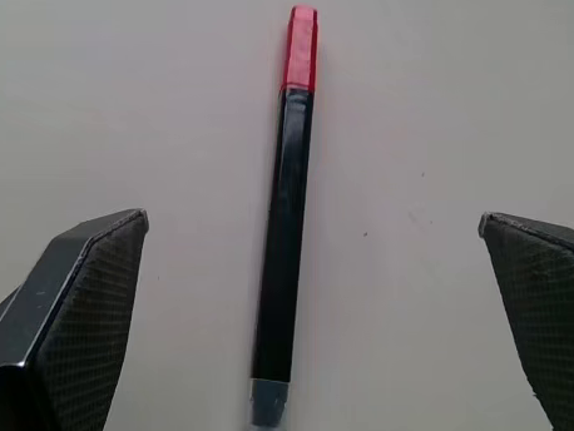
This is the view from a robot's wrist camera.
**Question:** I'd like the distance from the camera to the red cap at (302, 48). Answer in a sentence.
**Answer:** The distance between the lens and the red cap at (302, 48) is 17.2 cm.

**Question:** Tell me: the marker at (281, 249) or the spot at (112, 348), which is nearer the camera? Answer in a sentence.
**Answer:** Depth-wise, of the marker at (281, 249) and the spot at (112, 348), the nearer is the spot at (112, 348).

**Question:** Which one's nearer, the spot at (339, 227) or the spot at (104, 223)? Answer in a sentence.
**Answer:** Of the spot at (339, 227) and the spot at (104, 223), the lower depth value goes to the spot at (104, 223).

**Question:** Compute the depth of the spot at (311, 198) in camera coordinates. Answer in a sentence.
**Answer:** The image puts the spot at (311, 198) at a depth of 16.3 cm.

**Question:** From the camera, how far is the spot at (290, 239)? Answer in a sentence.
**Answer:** The camera is separated from the spot at (290, 239) by 14.7 cm.

